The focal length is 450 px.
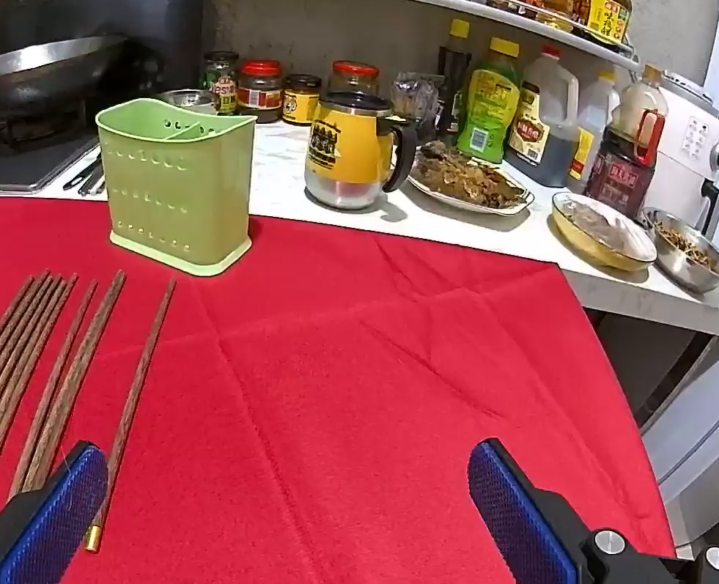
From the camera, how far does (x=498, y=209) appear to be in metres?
0.575

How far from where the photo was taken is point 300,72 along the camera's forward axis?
0.788 m

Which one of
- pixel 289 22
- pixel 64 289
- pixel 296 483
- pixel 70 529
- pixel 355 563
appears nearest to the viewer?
pixel 70 529

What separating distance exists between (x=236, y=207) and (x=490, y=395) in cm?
27.1

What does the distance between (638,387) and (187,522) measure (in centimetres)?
95.8

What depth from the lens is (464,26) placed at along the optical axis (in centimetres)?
69.9

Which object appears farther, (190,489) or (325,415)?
(325,415)

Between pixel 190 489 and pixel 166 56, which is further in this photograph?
pixel 166 56

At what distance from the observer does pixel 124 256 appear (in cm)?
39.6

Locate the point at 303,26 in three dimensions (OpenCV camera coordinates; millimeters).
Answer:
(-84, -497, 733)

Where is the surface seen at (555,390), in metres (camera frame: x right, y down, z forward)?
(0.172, 0.082, 0.359)

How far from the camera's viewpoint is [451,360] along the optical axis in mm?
366

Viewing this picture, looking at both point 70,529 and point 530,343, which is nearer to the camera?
point 70,529

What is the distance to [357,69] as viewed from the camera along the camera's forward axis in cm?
72.1

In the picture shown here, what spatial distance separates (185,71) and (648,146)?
0.854 metres

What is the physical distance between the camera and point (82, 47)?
661 millimetres

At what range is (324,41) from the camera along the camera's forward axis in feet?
2.468

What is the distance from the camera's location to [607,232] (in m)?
0.592

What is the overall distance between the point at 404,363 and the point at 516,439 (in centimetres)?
10.7

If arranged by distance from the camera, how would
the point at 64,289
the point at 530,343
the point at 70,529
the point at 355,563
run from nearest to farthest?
1. the point at 70,529
2. the point at 355,563
3. the point at 64,289
4. the point at 530,343

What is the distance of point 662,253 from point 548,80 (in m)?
0.364

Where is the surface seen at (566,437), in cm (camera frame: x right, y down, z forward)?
(17.0, 11.1, 32.1)

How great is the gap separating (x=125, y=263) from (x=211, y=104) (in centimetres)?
43.2
